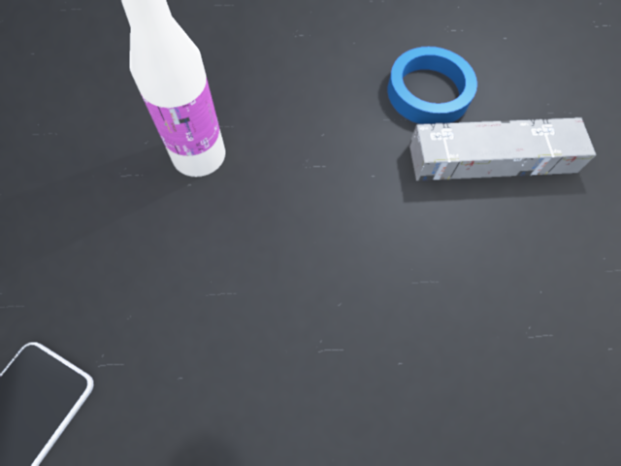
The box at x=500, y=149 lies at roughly 0.477 m from the camera.
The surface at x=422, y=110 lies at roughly 0.513 m from the camera.
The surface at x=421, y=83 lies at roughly 0.560 m from the camera.
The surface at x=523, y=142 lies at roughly 0.482 m from the camera.
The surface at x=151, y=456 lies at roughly 0.382 m from the camera.
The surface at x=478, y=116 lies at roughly 0.541 m from the camera.
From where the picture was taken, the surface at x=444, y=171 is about 0.487 m away.
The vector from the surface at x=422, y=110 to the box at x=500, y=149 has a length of 0.097 m.
